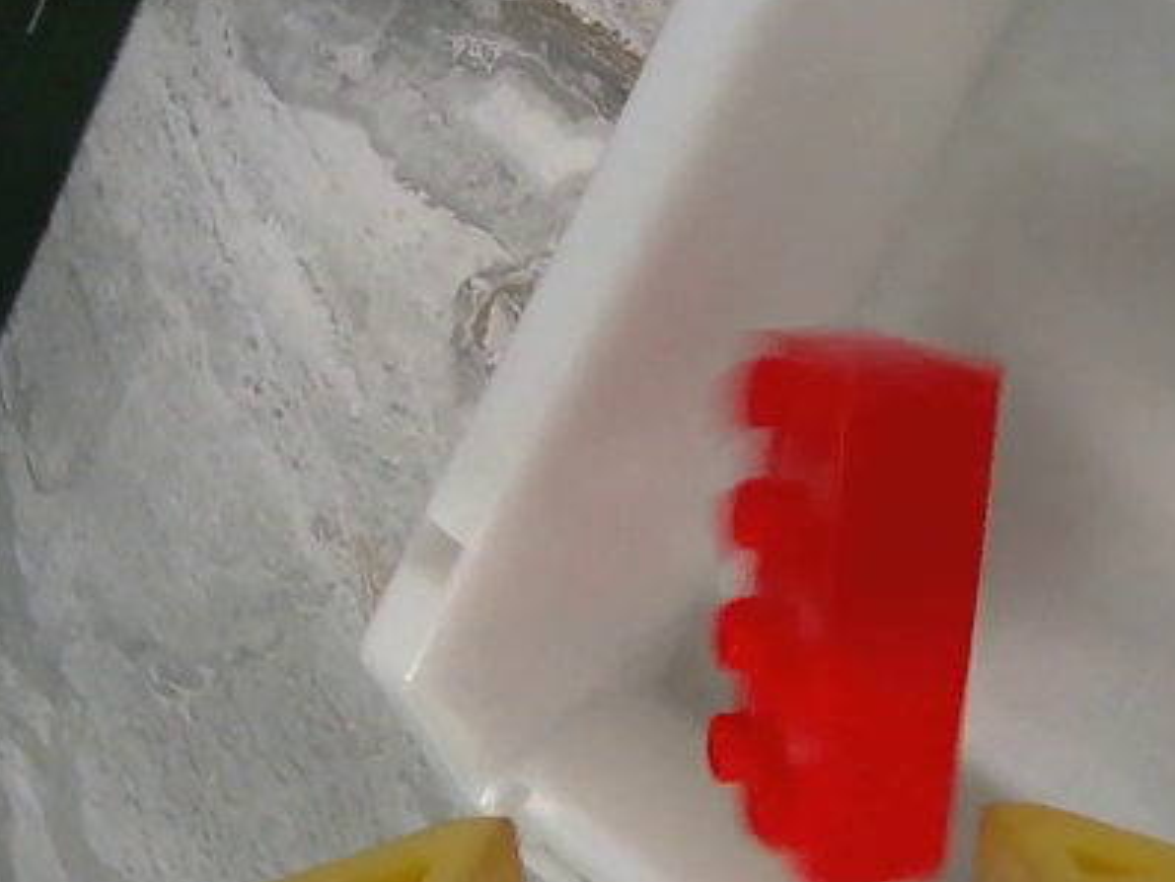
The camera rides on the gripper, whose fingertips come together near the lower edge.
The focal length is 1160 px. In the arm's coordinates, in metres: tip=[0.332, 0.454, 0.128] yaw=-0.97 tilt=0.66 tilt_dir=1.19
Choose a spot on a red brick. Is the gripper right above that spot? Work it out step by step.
Red brick: pixel (859, 614)
Spot straight below the gripper: (901, 767)
Offset right in the picture ≈ -0.002 m
Offset up in the picture ≈ 0.018 m
Picture right, in the arm's axes = (cos(yaw), sin(yaw)) = (cos(-0.97), sin(-0.97)) = (0.565, -0.825)
Picture up, in the arm's axes = (-sin(yaw), cos(yaw)) = (0.825, 0.565)
Move = offset right * picture right + offset up * picture up = -0.002 * (0.565, -0.825) + 0.018 * (0.825, 0.565) = (0.014, 0.012) m
Goal = tip + move = (0.332, 0.454) + (0.014, 0.012) = (0.346, 0.466) m
Length of the move = sqrt(0.014^2 + 0.012^2) = 0.018 m
Lined up (within 0.02 m)? 0.018 < 0.02, so yes
